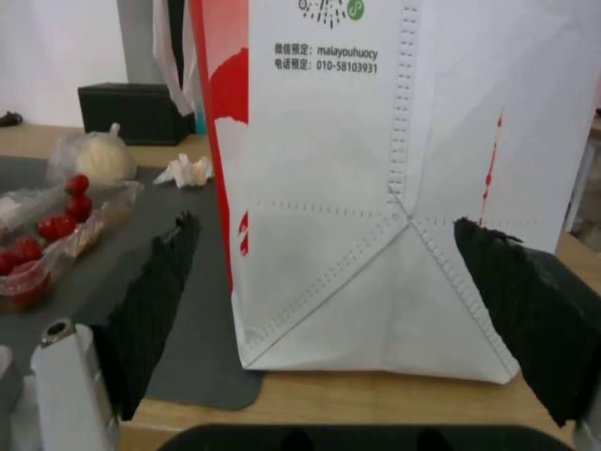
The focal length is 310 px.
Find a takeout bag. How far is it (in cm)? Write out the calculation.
Pixel: (350, 188)
Edge pixels: (224, 191), (571, 191)
Size in pixels = 571 − 224 = 347 px
True size ≈ 21.2 cm
Distance from the camera = focal length × true size ÷ size in pixels = 310 × 21.2 ÷ 347 = 18.9 cm
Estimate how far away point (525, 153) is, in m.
0.171
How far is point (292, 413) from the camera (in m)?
0.204
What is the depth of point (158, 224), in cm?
42.8
